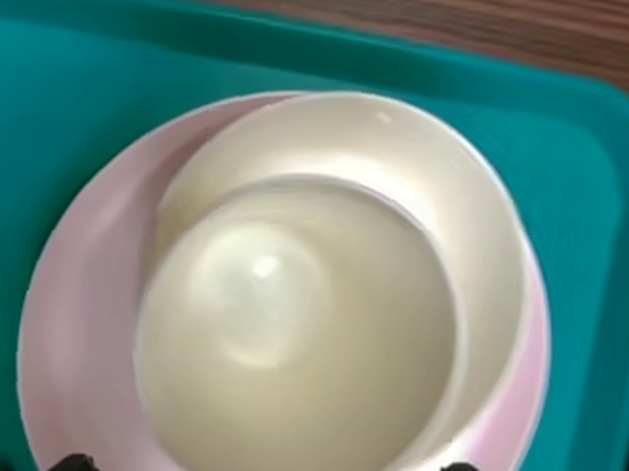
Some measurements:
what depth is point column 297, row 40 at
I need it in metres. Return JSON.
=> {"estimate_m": 0.214}
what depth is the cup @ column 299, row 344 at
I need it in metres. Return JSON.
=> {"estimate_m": 0.226}
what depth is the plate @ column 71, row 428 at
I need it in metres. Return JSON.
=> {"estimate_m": 0.205}
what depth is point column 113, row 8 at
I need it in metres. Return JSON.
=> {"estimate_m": 0.200}
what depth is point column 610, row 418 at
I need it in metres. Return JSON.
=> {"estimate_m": 0.254}
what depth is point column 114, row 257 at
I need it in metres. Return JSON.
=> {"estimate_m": 0.205}
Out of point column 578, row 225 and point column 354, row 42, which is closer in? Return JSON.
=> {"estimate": "point column 354, row 42"}
